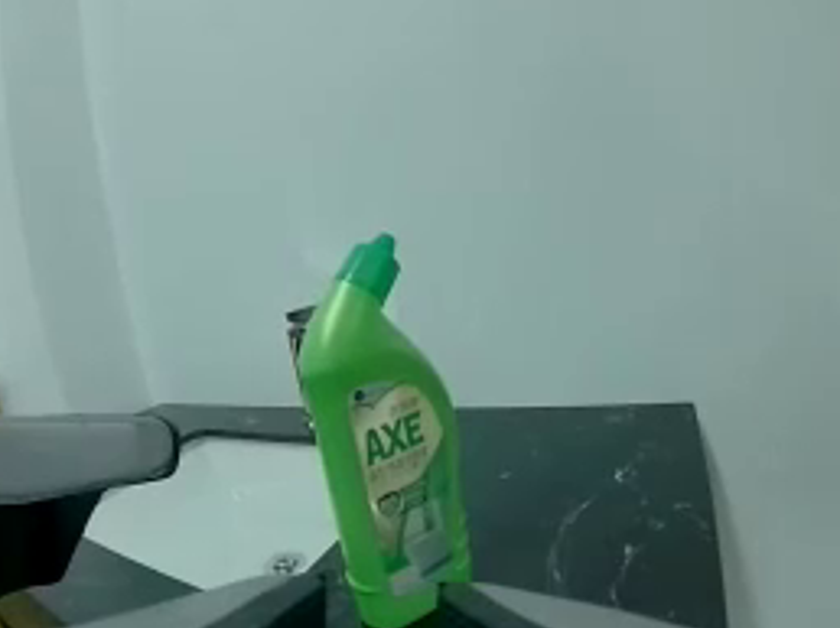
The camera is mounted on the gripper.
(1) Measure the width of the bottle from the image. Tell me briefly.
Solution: The bottle measures 8.3 centimetres across.
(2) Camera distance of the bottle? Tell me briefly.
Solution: Measured from the camera, the bottle is 26.7 centimetres away.
